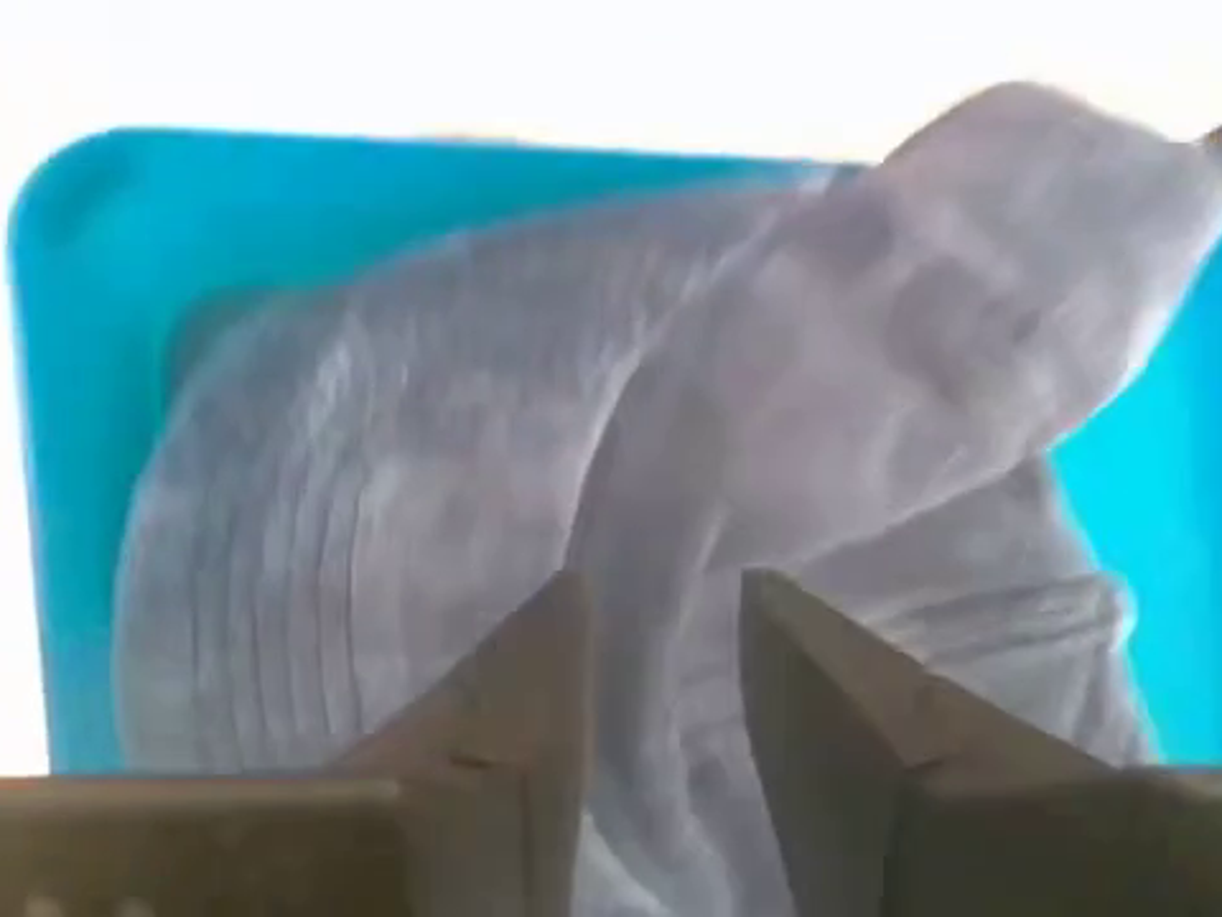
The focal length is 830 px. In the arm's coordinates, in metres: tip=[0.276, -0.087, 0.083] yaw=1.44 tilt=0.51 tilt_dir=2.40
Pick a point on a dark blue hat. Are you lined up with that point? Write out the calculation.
Dark blue hat: at (625, 510)
Going straight down, the gripper lands at: (615, 586)
Gap right in the image ≈ 0.002 m
Gap up in the image ≈ 0.012 m
Image right, in the arm's axes = (cos(yaw), sin(yaw)) = (cos(1.44), sin(1.44)) = (0.130, 0.991)
Image up, in the arm's axes = (-sin(yaw), cos(yaw)) = (-0.991, 0.130)
Move = gap right × image right + gap up × image up = 0.002 × (0.130, 0.991) + 0.012 × (-0.991, 0.130) = (-0.012, 0.004) m
Goal = tip + move = (0.276, -0.087) + (-0.012, 0.004) = (0.264, -0.083) m
Distance to move = √((-0.012)² + 0.004²) = 0.013 m
Lined up (within 0.02 m)? 0.013 < 0.02, so yes
